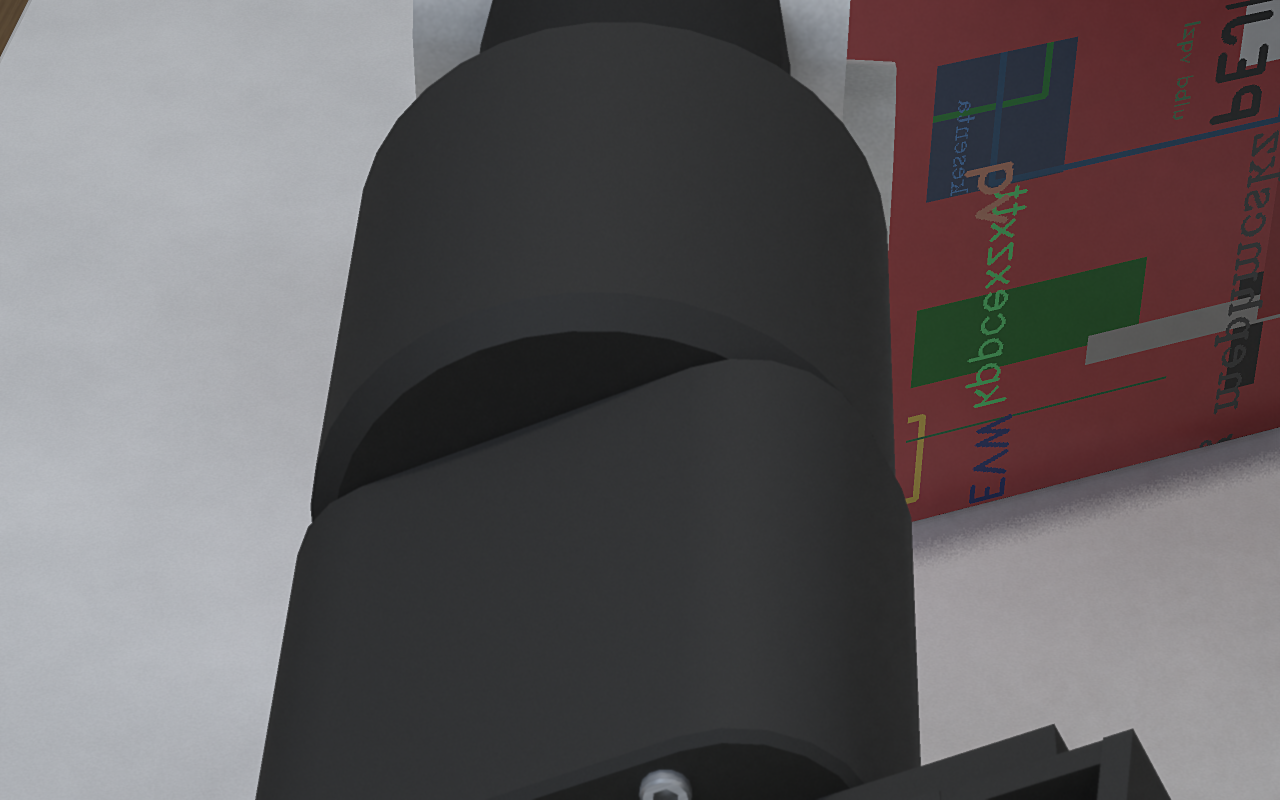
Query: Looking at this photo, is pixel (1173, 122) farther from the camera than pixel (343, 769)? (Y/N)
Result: Y
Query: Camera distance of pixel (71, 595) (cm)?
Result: About 83.1 centimeters
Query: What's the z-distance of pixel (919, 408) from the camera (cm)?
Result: About 83.8 centimeters
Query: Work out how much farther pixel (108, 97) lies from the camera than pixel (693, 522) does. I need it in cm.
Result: About 63.9 centimeters
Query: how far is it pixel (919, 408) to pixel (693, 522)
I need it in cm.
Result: About 47.5 centimeters
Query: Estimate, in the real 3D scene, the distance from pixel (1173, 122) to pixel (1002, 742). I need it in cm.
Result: About 49.8 centimeters
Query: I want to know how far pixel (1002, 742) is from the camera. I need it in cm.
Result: About 33.8 centimeters
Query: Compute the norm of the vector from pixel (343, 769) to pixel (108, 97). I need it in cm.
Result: About 66.7 centimeters
